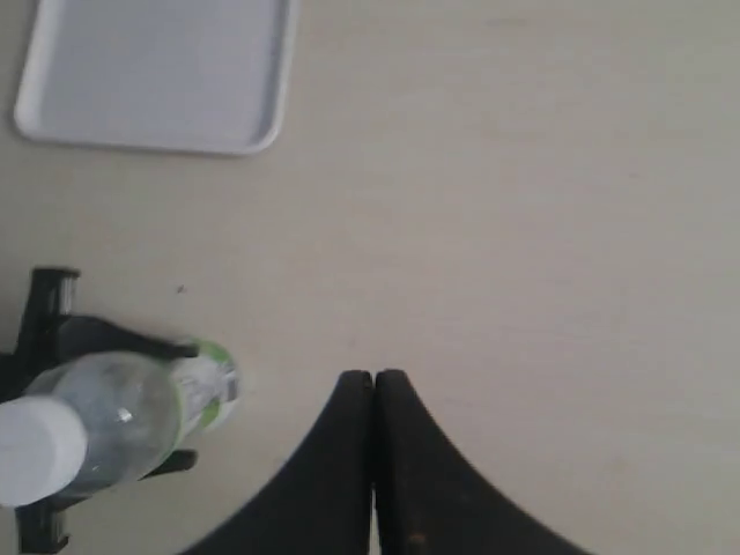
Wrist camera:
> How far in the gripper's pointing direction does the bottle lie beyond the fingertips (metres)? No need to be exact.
0.11
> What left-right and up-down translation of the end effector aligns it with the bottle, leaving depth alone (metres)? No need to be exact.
0.12 to the left and 0.08 down
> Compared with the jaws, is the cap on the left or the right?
left
